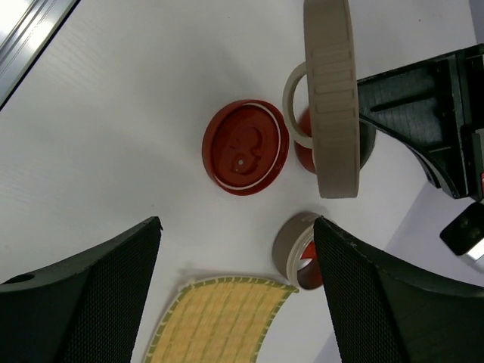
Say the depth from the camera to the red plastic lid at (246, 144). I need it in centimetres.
36.4 centimeters
